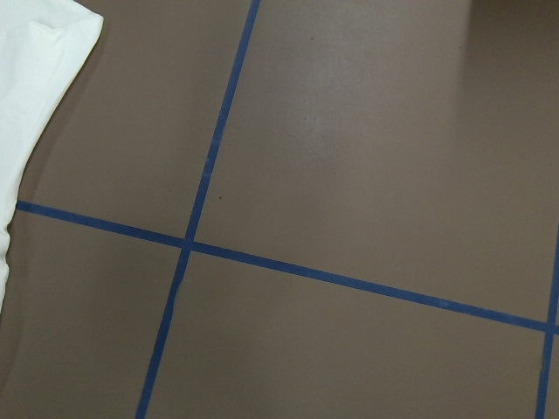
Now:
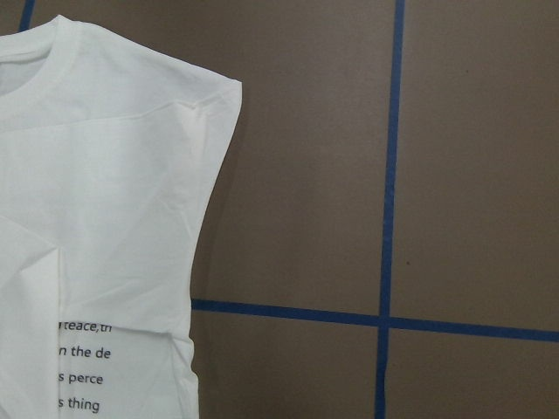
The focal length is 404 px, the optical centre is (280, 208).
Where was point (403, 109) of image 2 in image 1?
[245, 64]
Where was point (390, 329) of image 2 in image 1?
[192, 252]
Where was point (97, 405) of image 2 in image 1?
out of view
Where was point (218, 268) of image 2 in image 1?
[48, 177]
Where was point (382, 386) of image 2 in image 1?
[174, 299]
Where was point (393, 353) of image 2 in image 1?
[190, 273]
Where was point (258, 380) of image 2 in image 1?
[65, 278]
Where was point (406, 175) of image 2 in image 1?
[236, 121]
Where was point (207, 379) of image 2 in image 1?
[19, 271]
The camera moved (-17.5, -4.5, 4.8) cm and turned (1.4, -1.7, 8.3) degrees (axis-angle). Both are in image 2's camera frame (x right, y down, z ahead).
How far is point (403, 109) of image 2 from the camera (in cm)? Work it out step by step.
In image 1: (245, 64)
Lens distortion: small
Corrected for the turn = (245, 64) rotated by (-1.4, 1.7, -8.3) degrees = (238, 81)
Parallax in x = 238 - 403 = -165 px
Pixels from centre = 238 - 280 = -42 px
Depth = (focal length * move right - pixels from centre * move ahead) / parallax = (404 * (-17.5) - (-42) * 4.8) / (-165) = (-7070 - (-201.6)) / (-165) = -6868.4 / (-165) = 41.6 cm
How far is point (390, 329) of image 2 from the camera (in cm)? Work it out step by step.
In image 1: (192, 252)
Lens distortion: small
Corrected for the turn = (192, 252) rotated by (-1.4, 1.7, -8.3) degrees = (212, 273)
Parallax in x = 212 - 390 = -178 px
Pixels from centre = 212 - 280 = -68 px
Depth = (focal length * move right - pixels from centre * move ahead) / parallax = (404 * (-17.5) - (-68) * 4.8) / (-178) = (-7070 - (-326.4)) / (-178) = -6743.6 / (-178) = 37.9 cm
